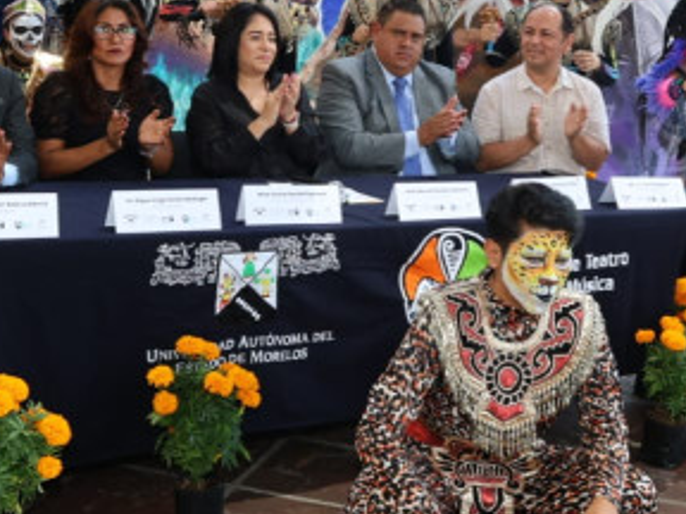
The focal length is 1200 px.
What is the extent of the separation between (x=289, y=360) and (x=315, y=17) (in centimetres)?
300

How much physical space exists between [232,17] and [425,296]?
1.65 meters

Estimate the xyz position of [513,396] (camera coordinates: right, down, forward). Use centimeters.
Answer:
(44, 35, 310)

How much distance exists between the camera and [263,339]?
4020 mm

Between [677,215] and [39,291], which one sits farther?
[677,215]

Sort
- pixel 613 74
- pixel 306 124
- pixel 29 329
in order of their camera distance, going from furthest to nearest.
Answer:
pixel 613 74, pixel 306 124, pixel 29 329

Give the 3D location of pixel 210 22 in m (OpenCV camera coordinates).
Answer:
(-0.62, -1.11, 5.64)

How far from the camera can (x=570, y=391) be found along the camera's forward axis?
313 cm

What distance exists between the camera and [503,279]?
3034 millimetres

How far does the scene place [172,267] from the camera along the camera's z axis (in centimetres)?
375

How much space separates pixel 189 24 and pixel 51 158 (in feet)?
5.64

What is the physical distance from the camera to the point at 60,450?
388cm

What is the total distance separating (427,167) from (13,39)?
1.74 meters

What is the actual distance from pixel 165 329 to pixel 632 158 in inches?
125

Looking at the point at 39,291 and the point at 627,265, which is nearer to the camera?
the point at 39,291

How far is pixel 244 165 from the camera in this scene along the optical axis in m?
4.32

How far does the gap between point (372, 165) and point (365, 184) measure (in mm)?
307

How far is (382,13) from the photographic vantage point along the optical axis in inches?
188

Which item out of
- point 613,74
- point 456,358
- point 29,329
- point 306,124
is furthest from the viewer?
point 613,74

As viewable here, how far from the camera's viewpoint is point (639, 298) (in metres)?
4.68

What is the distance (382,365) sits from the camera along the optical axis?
14.0ft

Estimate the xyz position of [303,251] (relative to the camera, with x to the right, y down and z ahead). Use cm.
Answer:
(-12, -2, 396)

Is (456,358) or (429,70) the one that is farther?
(429,70)
